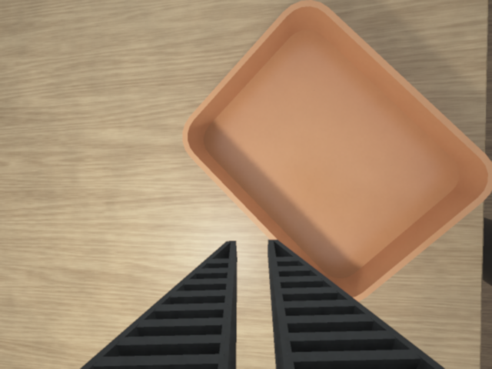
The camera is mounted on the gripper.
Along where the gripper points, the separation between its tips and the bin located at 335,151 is 27.6 cm.
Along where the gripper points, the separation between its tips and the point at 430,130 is 25.3 cm.
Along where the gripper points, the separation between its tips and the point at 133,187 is 30.6 cm.
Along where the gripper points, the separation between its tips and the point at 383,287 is 19.1 cm.
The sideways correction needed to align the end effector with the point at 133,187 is 16.4 cm to the left.
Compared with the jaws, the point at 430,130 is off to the right.
